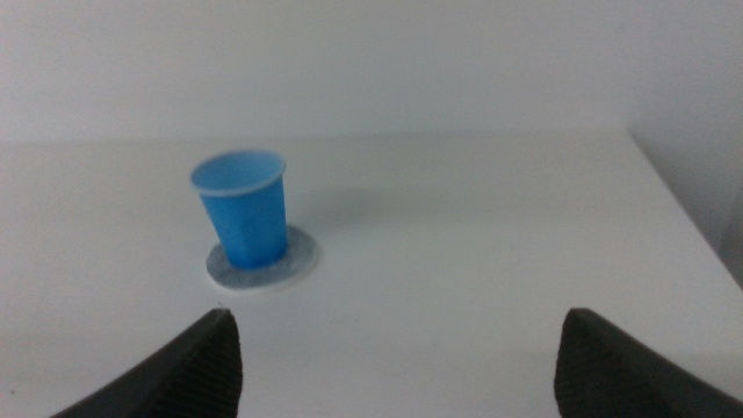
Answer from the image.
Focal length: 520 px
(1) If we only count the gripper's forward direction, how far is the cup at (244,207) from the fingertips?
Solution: 9.8 in
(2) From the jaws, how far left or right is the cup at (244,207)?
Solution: left: 3.8 in
